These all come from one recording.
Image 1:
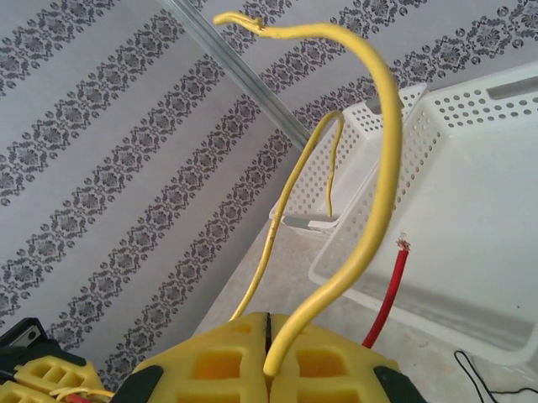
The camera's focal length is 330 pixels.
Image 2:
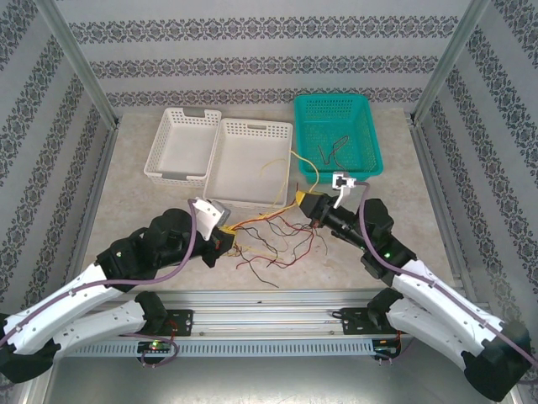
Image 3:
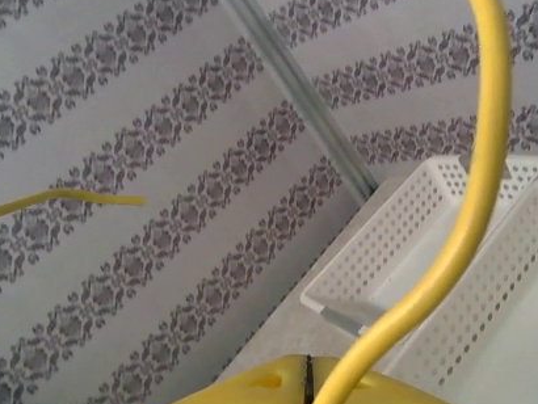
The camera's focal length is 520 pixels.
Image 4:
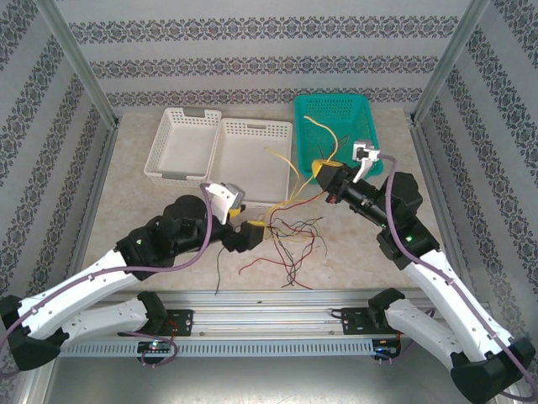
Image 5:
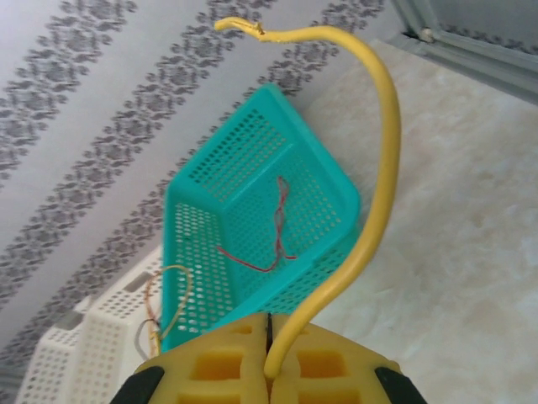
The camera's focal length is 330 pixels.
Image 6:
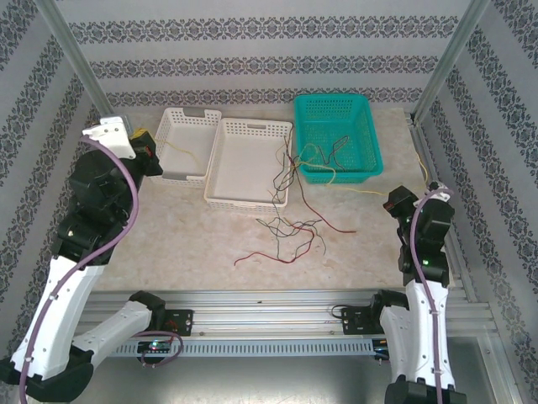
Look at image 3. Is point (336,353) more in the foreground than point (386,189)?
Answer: yes
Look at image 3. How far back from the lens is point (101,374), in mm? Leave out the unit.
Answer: 787
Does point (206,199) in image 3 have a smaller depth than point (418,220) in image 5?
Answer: no
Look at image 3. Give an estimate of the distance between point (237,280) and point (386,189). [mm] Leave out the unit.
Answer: 315
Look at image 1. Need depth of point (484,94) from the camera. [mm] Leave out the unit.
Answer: 437
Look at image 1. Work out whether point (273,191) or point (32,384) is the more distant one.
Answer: point (273,191)
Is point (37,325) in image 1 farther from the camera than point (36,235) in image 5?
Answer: no
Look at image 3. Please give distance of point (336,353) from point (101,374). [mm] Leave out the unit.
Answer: 357
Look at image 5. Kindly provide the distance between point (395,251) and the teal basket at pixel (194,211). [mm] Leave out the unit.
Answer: 343
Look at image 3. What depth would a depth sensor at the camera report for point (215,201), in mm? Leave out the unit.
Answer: 879
